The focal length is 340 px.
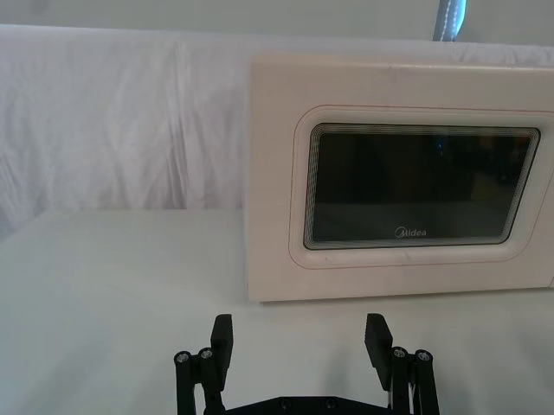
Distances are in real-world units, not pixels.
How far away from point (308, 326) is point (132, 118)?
49.8cm

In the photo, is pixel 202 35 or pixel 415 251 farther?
pixel 202 35

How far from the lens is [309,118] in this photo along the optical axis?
0.29 meters

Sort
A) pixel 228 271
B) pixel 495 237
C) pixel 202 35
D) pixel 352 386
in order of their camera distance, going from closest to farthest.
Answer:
pixel 352 386 < pixel 495 237 < pixel 228 271 < pixel 202 35

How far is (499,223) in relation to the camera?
367 mm

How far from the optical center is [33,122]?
0.61 m

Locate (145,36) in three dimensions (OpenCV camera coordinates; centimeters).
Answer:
(-23.1, -29.7, 58.9)

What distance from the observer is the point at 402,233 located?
0.35 meters

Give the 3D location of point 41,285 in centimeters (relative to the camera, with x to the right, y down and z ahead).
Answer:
(-28.3, 9.2, 40.4)

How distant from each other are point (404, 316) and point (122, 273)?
34.1 cm

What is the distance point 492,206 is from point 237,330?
294 millimetres

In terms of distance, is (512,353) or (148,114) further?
(148,114)

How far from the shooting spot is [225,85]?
2.035 feet

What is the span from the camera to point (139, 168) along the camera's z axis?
66.1 cm

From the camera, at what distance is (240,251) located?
1.620 feet

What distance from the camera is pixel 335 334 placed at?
1.111ft

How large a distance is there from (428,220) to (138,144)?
0.53 metres

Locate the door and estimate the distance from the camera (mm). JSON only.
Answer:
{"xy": [415, 186], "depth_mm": 336}
